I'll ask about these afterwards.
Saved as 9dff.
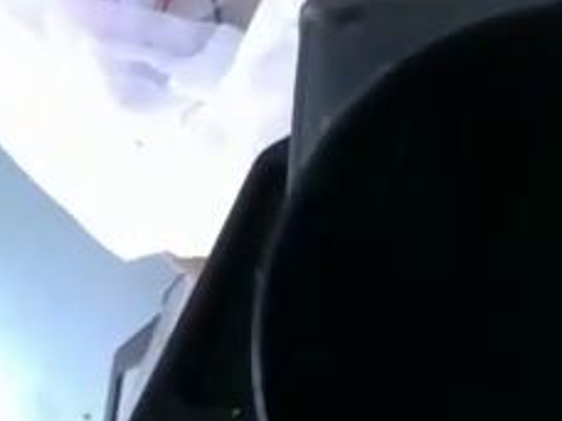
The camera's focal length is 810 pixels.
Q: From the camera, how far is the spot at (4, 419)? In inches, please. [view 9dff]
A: 63.9 inches
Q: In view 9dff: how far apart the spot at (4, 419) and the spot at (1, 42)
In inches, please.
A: 58.0 inches
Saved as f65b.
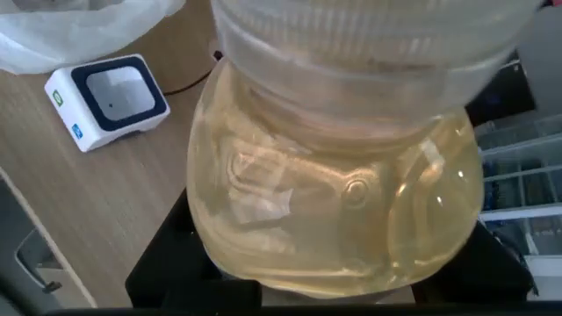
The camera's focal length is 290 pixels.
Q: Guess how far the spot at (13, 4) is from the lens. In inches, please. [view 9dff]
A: 12.2 inches
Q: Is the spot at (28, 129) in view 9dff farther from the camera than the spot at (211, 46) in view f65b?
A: nope
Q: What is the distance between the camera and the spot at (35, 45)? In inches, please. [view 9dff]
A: 11.9 inches
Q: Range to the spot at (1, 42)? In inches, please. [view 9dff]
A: 11.5 inches
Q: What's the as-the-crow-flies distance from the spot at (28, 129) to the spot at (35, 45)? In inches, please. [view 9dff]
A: 1.7 inches
